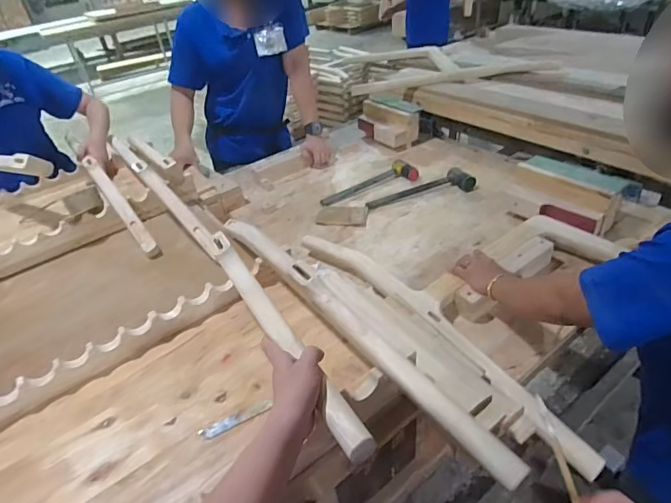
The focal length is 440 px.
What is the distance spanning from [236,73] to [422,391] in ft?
4.163

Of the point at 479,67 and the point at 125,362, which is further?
the point at 479,67

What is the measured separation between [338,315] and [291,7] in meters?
1.141

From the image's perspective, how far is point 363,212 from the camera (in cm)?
127.2

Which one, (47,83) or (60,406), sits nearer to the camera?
(60,406)

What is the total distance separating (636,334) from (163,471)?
24.06 inches

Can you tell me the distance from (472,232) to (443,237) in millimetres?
79

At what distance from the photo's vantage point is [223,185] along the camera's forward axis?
1387 millimetres

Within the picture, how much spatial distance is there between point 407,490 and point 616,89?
133.4cm

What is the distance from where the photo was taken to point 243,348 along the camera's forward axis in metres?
0.697

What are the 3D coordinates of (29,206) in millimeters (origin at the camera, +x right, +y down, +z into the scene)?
(-840, -125, 1201)

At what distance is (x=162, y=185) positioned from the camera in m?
1.031

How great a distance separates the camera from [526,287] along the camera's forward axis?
0.719 m

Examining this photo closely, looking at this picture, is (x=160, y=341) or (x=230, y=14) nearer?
(x=160, y=341)

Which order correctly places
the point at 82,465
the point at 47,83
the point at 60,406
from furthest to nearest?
the point at 47,83
the point at 60,406
the point at 82,465

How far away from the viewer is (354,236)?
120.1cm

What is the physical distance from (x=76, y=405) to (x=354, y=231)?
0.773 m

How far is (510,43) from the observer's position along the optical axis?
2.214 metres

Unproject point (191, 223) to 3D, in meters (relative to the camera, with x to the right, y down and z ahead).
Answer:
(-0.308, -0.060, 0.934)

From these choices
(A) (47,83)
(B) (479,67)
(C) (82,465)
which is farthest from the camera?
(B) (479,67)

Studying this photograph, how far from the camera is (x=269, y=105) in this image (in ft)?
5.215

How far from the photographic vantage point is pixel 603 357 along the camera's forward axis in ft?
2.708

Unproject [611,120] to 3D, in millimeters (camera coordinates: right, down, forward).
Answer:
(738, -350, 1169)
